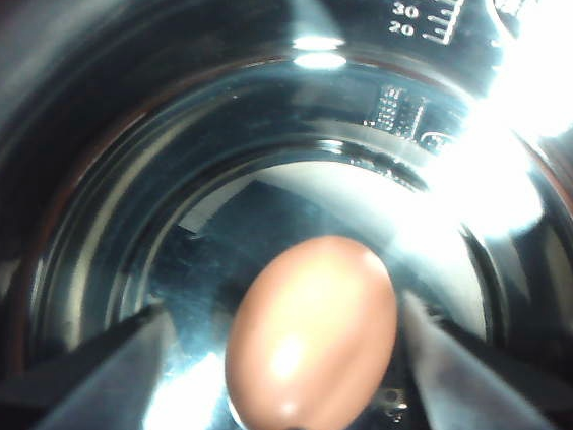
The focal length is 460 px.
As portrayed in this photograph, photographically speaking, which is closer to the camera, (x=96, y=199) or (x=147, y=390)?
(x=147, y=390)

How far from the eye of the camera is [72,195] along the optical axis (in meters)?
0.141

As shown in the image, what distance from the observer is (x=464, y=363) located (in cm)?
10.0

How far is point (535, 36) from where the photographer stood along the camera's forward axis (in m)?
0.097

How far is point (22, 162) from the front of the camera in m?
0.120

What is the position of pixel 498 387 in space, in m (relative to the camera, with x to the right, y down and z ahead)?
(0.041, 0.033, 0.088)

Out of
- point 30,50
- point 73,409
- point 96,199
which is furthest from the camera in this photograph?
point 96,199

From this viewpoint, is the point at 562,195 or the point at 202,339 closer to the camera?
the point at 562,195

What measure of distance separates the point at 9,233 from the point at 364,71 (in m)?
0.110

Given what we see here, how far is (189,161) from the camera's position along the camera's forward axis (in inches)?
6.27

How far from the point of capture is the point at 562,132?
4.55 inches

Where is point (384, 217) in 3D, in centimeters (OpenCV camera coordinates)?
(3.5, 0.1, 16.2)

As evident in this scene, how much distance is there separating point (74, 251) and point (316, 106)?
0.298ft

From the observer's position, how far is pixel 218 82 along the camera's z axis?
0.145m

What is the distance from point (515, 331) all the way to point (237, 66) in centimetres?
11.8

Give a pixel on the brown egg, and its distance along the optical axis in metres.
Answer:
[313, 336], 0.110 metres

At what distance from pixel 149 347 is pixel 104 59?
0.248 feet

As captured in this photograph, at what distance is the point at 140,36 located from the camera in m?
0.122
